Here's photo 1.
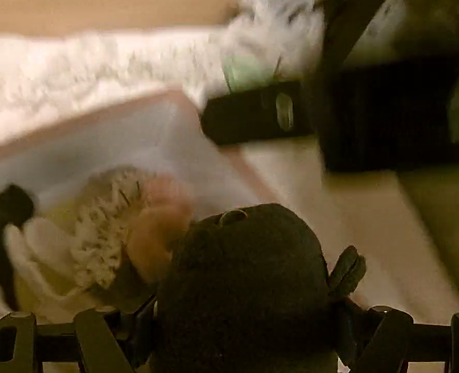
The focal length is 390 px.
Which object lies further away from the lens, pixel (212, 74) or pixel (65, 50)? pixel (212, 74)
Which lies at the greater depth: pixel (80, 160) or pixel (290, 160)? pixel (290, 160)
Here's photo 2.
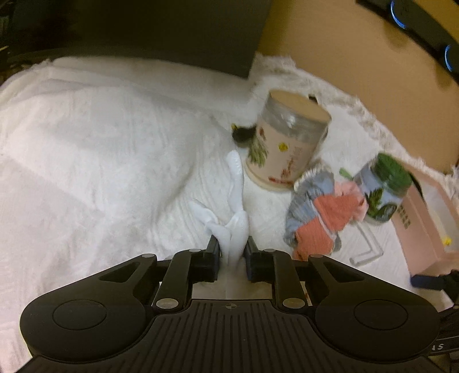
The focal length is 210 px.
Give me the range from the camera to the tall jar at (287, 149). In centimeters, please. ~20.9 cm
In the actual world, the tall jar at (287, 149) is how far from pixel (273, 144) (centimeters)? ~1.5 cm
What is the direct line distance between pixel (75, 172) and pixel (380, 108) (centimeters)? ~52.2 cm
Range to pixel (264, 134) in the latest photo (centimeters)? ~21.8 cm
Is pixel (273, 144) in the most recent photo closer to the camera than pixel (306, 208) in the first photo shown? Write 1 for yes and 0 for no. 1
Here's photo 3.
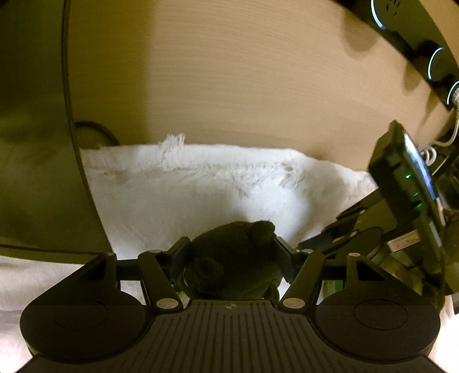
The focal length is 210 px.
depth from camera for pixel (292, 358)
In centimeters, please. ~3.8 cm
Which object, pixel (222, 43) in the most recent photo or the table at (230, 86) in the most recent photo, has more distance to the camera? the table at (230, 86) in the most recent photo
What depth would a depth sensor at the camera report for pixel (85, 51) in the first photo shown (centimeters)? ~26.5 cm
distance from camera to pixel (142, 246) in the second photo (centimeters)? ~16.3 cm
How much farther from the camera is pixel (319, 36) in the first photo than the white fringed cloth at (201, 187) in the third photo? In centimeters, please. 12.3 cm
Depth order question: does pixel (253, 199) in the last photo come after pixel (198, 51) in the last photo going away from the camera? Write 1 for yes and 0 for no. 1
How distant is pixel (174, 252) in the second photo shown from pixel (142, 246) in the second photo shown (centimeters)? ~2.7 cm
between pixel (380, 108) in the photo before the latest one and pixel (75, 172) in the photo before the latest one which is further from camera pixel (380, 108) in the photo before the latest one
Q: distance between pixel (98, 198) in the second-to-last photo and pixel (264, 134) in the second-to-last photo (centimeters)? ~17.4 cm
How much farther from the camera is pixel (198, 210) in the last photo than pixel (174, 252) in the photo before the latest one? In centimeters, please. 8.4 cm
